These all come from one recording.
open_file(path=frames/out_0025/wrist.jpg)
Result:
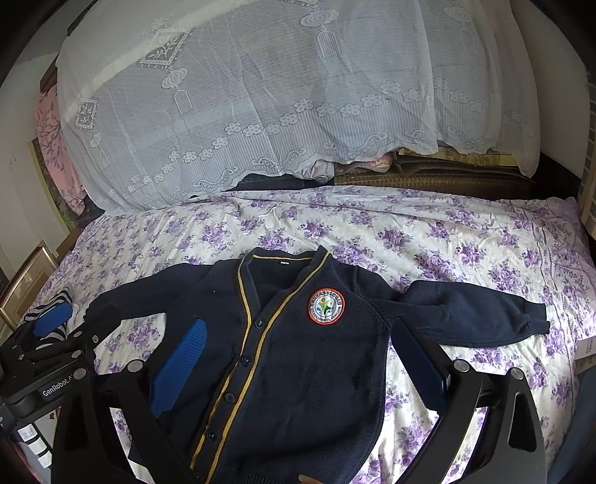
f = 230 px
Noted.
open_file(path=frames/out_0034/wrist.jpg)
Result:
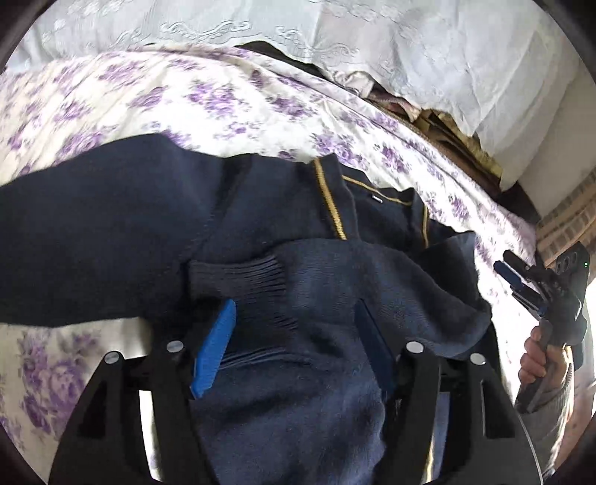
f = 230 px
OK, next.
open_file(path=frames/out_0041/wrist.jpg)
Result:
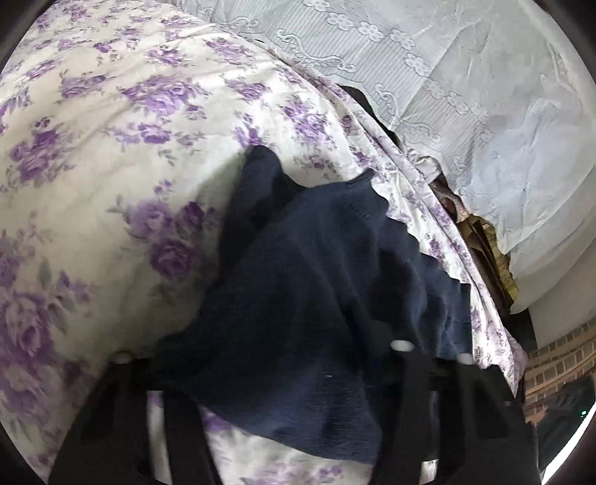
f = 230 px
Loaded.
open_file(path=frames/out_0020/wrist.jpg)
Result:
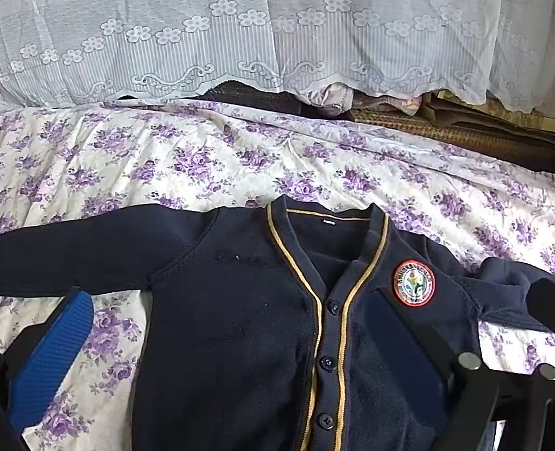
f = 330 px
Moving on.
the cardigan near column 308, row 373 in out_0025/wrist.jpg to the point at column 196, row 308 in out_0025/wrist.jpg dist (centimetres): 20.6
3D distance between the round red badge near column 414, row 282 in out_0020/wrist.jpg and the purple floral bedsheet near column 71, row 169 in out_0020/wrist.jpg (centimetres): 49.2
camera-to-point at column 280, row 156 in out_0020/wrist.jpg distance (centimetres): 49.6
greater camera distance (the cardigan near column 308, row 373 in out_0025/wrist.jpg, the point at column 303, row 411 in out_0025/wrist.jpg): cardigan near column 308, row 373 in out_0025/wrist.jpg
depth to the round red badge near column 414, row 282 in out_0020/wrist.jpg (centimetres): 33.6
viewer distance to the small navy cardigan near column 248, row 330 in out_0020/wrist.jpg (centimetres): 30.0
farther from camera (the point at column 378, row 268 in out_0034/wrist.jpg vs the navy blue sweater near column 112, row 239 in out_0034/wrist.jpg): point at column 378, row 268 in out_0034/wrist.jpg
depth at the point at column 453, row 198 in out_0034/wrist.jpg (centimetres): 31.0
